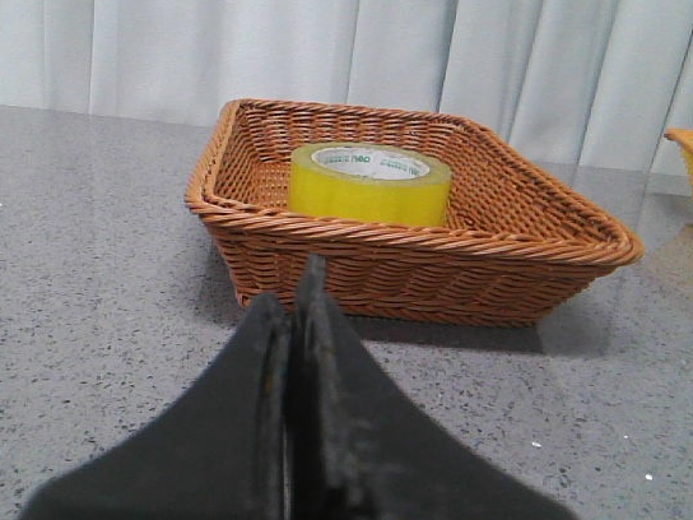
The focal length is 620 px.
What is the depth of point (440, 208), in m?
0.41
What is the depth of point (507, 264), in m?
0.31
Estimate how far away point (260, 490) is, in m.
0.06
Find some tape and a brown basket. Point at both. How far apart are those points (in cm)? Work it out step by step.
Tape: pixel (364, 181), depth ≈ 38.5 cm
Brown basket: pixel (522, 244), depth ≈ 30.4 cm
Offset in the image plane ≈ 7.5 cm
Depth offset = 38.5 - 30.4 = 8.1 cm
Distance = √(offset in the image plane² + depth offset²) = √(7.5² + 8.1²) = 11.0 cm
